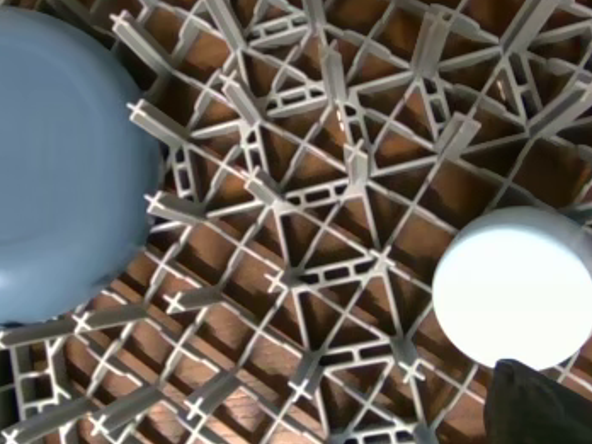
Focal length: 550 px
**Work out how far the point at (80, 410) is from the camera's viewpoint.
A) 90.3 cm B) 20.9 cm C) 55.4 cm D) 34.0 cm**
D

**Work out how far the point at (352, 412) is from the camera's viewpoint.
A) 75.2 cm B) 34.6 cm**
B

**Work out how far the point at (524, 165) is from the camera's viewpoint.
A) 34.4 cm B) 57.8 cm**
A

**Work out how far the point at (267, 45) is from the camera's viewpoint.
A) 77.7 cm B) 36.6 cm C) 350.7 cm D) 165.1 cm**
B

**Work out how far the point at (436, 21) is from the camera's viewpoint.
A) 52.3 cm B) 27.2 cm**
B

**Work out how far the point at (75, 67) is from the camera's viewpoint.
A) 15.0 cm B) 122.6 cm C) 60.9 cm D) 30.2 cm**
D

